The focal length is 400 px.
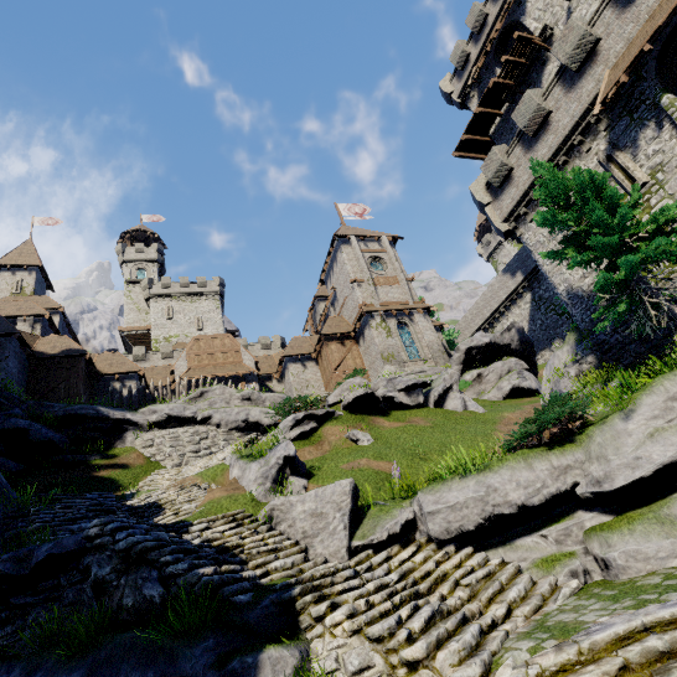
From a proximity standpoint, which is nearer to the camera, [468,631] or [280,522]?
[468,631]

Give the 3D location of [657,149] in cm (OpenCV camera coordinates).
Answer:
(1240, -731, 1520)

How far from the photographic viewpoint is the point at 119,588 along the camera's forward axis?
729 centimetres

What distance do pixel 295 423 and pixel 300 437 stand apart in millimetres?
613

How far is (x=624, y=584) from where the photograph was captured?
6299mm

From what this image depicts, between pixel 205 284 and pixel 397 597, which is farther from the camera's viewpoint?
pixel 205 284

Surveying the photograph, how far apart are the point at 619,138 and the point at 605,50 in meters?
3.62

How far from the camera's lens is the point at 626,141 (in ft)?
53.2

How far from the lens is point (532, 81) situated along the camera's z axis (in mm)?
26534

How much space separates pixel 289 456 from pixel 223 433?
1090 cm

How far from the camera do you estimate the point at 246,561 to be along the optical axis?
333 inches

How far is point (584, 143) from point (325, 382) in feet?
80.9

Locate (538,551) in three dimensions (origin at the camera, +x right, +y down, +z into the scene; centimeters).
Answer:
(412, 438, 796)

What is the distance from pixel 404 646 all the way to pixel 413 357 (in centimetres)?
2783

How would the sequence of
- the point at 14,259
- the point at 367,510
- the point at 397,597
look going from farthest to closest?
the point at 14,259 > the point at 367,510 > the point at 397,597

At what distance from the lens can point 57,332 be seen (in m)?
34.3

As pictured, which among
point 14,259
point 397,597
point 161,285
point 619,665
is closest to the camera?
point 619,665

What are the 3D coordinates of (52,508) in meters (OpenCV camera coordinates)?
(-7.91, 4.75, 11.14)

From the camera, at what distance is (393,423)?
60.5 ft

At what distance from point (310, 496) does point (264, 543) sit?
152cm

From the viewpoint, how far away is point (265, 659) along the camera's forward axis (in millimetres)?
5358

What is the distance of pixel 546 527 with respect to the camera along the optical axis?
8.15m

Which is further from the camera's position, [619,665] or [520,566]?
[520,566]
